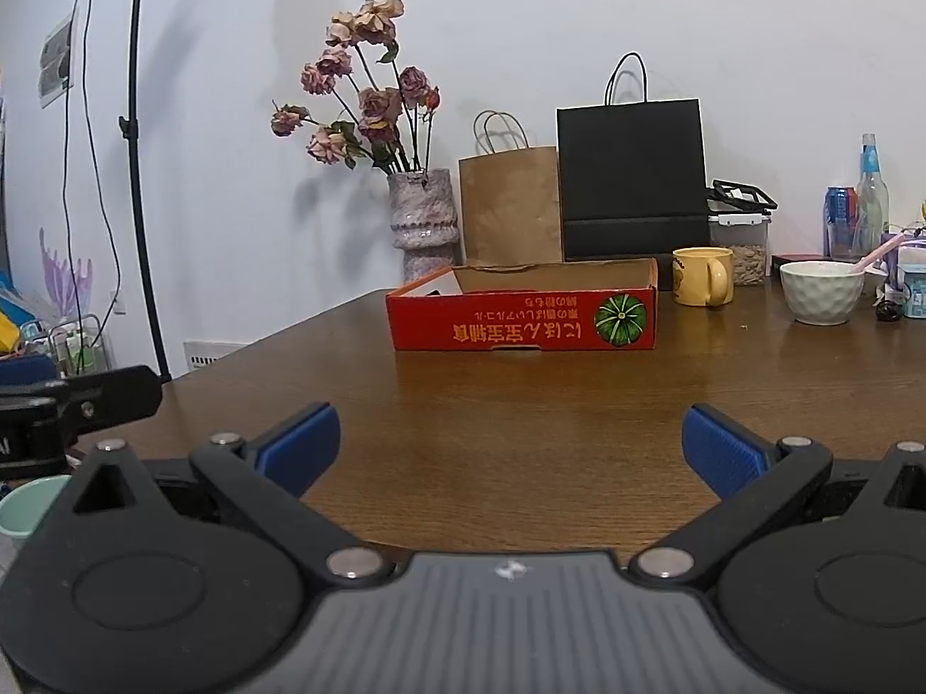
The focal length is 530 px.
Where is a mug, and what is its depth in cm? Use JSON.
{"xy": [703, 271], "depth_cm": 73.2}
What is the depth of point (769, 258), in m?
0.924
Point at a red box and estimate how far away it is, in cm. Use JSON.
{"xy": [588, 303], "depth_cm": 58.2}
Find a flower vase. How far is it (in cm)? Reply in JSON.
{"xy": [426, 230], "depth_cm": 97.7}
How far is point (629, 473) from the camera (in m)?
0.333
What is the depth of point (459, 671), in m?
0.039
